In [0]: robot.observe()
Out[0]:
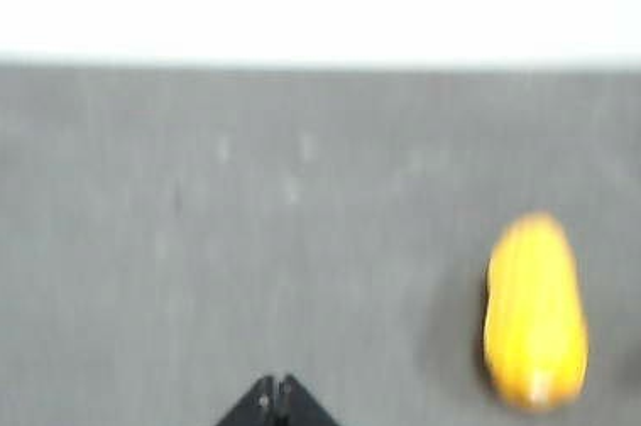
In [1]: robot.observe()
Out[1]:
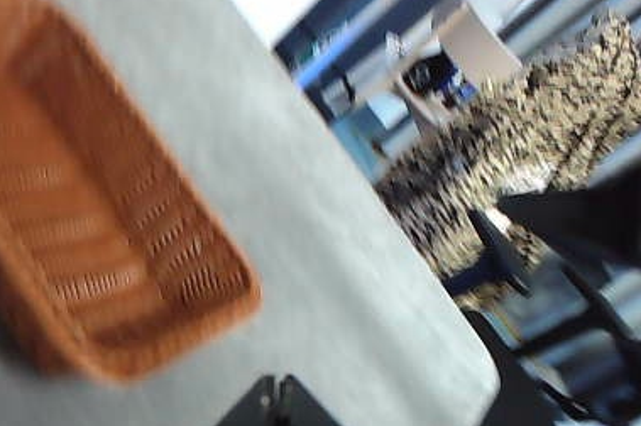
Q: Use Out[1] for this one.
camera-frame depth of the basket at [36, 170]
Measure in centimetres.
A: 53.1 cm.
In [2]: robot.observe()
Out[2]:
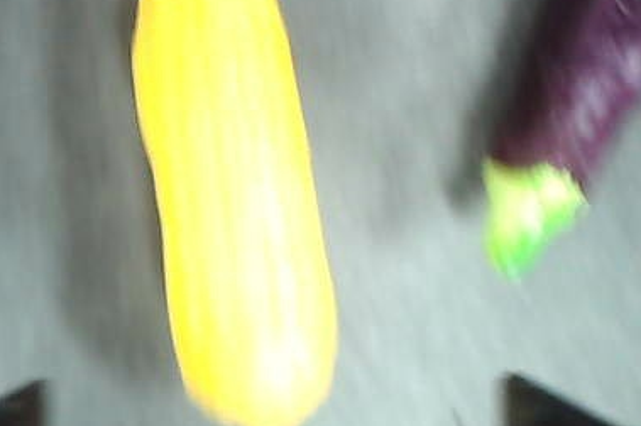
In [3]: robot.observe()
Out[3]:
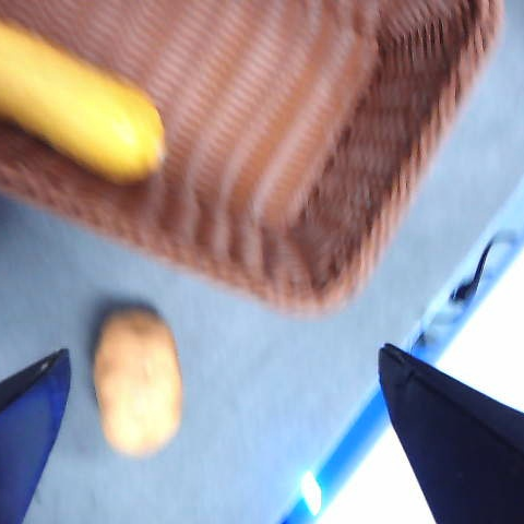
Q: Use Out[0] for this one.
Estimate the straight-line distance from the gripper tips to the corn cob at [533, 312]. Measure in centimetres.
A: 24.0 cm.
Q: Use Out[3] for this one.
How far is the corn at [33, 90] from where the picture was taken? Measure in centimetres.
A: 27.0 cm.
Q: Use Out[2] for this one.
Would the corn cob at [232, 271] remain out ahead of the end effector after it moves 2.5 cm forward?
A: Yes.
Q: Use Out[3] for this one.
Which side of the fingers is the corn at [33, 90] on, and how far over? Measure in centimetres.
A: Left: 10.4 cm.
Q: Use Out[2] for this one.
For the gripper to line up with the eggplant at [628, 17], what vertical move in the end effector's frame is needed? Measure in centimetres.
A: Up: 5.6 cm.
